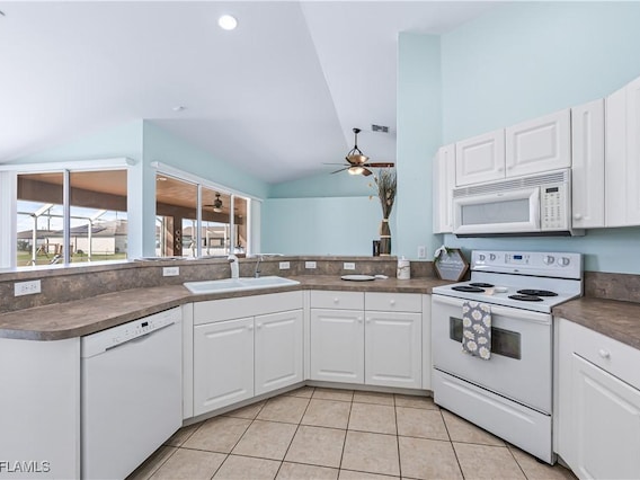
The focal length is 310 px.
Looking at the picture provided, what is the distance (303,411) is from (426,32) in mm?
3302

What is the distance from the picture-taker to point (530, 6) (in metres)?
2.28

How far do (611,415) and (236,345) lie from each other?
6.44 feet

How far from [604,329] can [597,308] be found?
0.41 meters

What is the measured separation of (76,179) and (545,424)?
556 centimetres

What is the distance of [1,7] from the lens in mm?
2280

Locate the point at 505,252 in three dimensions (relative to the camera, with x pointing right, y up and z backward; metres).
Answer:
(1.41, -0.10, -2.29)

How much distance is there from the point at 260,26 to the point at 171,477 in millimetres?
3276

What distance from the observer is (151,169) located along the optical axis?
415 cm

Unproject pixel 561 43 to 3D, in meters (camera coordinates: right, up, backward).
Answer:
(1.69, 1.37, -2.10)

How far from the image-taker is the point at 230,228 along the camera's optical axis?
651 cm

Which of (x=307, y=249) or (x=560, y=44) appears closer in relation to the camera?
(x=560, y=44)

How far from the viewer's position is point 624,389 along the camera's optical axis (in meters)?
1.12

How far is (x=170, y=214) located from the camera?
16.1 ft

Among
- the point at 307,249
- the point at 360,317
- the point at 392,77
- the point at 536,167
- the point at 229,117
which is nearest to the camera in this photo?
the point at 536,167

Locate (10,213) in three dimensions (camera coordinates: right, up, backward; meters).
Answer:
(-4.25, 0.37, -4.47)

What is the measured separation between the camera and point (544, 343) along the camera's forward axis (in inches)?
62.0

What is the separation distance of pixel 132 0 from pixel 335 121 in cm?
292

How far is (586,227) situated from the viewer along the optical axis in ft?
5.71

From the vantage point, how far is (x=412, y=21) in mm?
2644

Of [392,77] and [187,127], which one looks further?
[187,127]

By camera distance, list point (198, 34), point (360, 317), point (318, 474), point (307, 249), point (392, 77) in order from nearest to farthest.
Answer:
point (318, 474), point (360, 317), point (198, 34), point (392, 77), point (307, 249)

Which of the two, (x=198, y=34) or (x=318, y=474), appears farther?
(x=198, y=34)
